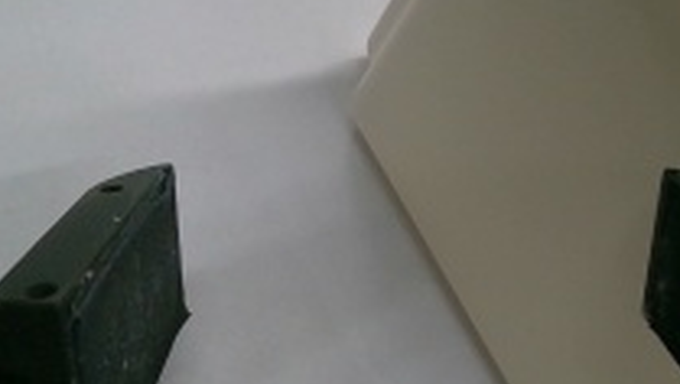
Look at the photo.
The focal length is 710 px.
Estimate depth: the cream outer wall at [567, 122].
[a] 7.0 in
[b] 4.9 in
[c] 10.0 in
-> b
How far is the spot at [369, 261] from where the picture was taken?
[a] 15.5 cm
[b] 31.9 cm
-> a
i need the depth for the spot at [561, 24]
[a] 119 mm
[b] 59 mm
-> a
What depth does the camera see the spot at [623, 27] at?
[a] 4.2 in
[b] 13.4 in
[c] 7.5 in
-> a
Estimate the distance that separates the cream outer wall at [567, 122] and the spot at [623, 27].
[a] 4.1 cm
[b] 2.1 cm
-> b
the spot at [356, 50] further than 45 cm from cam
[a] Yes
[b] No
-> b
